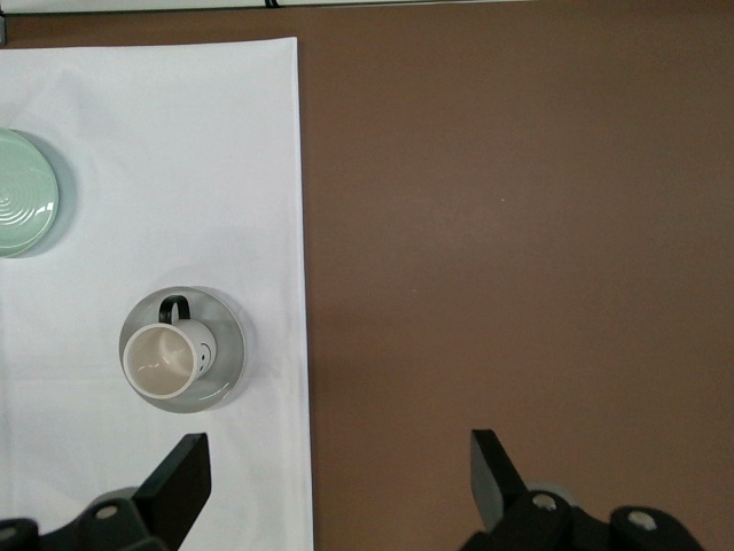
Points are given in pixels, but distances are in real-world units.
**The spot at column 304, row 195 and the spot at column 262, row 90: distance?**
6.4 inches

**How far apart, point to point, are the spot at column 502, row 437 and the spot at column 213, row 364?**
17.0 inches

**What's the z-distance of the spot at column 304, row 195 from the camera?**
25.0 inches

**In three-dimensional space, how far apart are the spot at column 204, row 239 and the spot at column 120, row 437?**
12.9 inches

